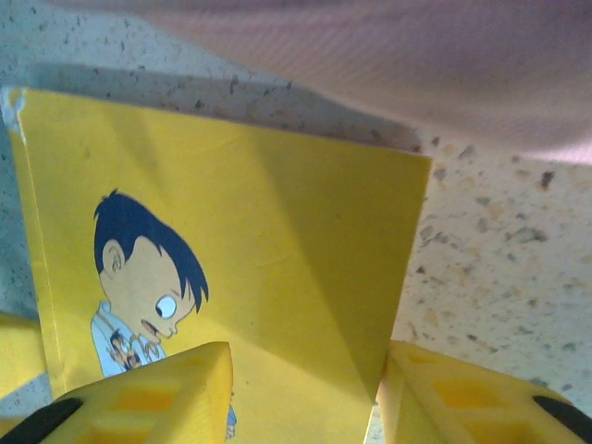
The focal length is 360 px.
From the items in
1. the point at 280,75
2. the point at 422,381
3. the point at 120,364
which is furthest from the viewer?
the point at 120,364

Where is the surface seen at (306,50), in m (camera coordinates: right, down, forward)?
(0.002, -0.041, 0.085)

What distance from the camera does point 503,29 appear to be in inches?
2.65

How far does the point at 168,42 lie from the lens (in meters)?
0.103

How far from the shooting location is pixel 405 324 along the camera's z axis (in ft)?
0.312

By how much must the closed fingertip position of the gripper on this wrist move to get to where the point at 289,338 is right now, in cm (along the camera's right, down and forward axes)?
(-0.4, -0.4, 0.6)

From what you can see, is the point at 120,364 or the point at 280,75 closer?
the point at 280,75

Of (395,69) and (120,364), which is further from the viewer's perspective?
(120,364)

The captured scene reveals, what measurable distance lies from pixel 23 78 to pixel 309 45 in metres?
0.121

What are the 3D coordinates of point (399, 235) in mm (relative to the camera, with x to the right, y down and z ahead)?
(23, 2, 81)

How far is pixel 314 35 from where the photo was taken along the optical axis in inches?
3.27

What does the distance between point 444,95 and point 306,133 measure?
3.3cm

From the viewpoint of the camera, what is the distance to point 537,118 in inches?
2.74

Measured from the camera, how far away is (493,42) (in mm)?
69

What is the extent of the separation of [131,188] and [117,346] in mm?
65

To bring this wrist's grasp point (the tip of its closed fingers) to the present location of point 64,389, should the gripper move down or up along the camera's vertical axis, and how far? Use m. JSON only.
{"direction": "down", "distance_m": 0.042}

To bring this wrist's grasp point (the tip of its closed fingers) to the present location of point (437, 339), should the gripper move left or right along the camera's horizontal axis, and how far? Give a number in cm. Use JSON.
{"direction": "right", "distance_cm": 3.5}

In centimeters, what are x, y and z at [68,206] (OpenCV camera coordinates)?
(-8.0, -0.7, 12.5)

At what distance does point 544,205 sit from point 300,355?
0.224ft

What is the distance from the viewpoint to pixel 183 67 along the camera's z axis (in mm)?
103

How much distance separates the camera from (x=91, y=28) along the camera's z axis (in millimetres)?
115

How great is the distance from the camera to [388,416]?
0.079 metres

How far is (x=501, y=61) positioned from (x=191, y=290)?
0.317 feet

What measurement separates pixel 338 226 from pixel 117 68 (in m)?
0.089

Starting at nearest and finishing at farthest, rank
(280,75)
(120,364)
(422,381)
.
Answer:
(422,381), (280,75), (120,364)

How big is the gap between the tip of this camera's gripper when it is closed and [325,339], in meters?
0.008

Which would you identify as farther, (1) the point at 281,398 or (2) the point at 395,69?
(1) the point at 281,398
